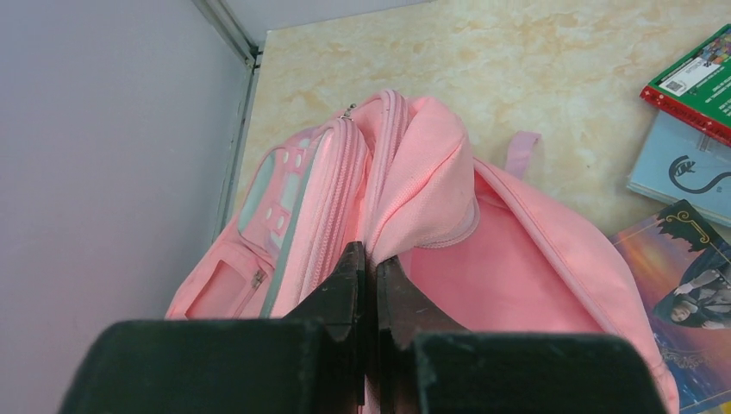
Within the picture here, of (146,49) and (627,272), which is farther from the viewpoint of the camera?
(146,49)

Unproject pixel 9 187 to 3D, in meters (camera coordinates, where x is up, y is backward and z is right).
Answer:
(0.017, -0.319, -0.313)

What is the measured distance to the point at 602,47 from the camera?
1.547 feet

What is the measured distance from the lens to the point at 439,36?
1.783 feet

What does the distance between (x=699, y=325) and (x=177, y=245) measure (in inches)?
22.52

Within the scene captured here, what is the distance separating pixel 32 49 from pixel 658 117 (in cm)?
63.2

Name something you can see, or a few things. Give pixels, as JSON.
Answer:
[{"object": "student bag", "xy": [517, 285]}]

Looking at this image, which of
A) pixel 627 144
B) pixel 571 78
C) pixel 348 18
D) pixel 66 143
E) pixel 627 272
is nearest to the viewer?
pixel 627 272

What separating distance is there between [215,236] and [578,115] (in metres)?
0.53

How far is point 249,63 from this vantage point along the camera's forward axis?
2.173ft

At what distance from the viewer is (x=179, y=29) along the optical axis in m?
0.53

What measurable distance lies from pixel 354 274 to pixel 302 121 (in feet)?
1.56

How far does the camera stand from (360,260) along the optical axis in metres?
0.12

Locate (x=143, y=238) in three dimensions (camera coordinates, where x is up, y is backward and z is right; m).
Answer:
(-0.038, -0.452, -0.279)

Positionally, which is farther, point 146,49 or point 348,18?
point 348,18

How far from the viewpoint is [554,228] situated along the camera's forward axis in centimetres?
29.0

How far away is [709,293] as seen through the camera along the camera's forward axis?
0.31 m

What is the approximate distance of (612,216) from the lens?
0.40m
